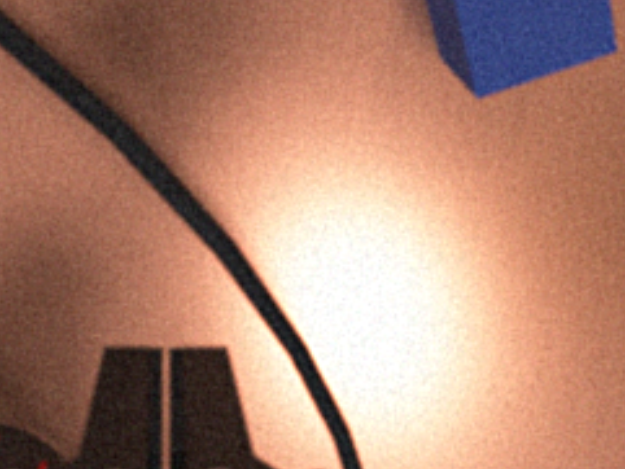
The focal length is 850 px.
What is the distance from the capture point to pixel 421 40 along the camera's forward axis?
0.682 ft

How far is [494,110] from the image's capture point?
0.219 meters

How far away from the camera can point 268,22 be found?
0.656 feet

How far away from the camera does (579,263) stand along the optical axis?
0.245 m

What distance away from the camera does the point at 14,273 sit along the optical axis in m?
0.222

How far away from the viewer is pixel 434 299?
0.802 feet
